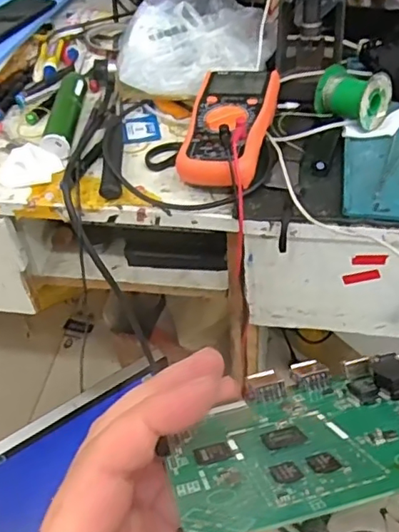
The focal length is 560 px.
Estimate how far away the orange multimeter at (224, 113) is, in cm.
62.5
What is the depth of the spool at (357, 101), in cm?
64.6
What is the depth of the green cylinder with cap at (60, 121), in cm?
68.9
